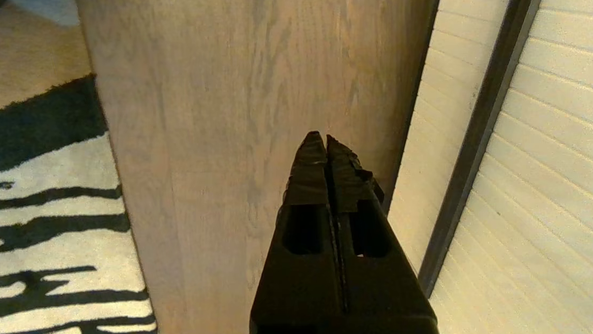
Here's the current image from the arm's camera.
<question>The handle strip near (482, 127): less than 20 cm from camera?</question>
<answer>no</answer>
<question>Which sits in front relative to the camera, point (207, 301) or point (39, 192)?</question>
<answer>The closer one is point (39, 192).</answer>
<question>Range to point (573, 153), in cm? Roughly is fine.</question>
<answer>The depth is 25 cm.</answer>
